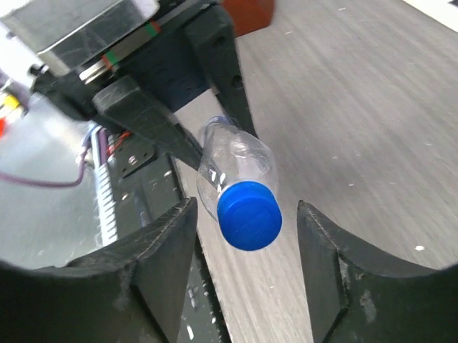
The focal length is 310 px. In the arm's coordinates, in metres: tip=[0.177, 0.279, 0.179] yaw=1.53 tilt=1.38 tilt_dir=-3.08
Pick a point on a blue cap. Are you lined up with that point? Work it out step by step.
Blue cap: pixel (250, 221)
Where the gripper would land, going straight down: (245, 207)
Offset right in the picture ≈ 0.005 m
Offset up in the picture ≈ -0.008 m
Picture right, in the arm's axes = (cos(yaw), sin(yaw)) = (cos(1.53), sin(1.53)) = (0.041, 0.999)
Picture up, in the arm's axes = (-sin(yaw), cos(yaw)) = (-0.999, 0.041)
Move = offset right × picture right + offset up × picture up = 0.005 × (0.041, 0.999) + (-0.008) × (-0.999, 0.041) = (0.008, 0.005) m
Goal = tip + move = (0.177, 0.279) + (0.008, 0.005) = (0.185, 0.284) m
Length of the move = √(0.008² + 0.005²) = 0.009 m
Lined up (within 0.02 m)? 0.009 < 0.02, so yes
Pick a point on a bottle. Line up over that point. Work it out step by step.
Bottle: pixel (237, 169)
Where the gripper would land, going straight down: (245, 207)
Offset right in the picture ≈ -0.007 m
Offset up in the picture ≈ 0.025 m
Picture right, in the arm's axes = (cos(yaw), sin(yaw)) = (cos(1.53), sin(1.53)) = (0.041, 0.999)
Picture up, in the arm's axes = (-sin(yaw), cos(yaw)) = (-0.999, 0.041)
Move = offset right × picture right + offset up × picture up = -0.007 × (0.041, 0.999) + 0.025 × (-0.999, 0.041) = (-0.025, -0.006) m
Goal = tip + move = (0.177, 0.279) + (-0.025, -0.006) = (0.152, 0.273) m
Length of the move = √((-0.025)² + (-0.006)²) = 0.026 m
Lined up before the move (within 0.02 m)? 0.026 ≥ 0.02, so no
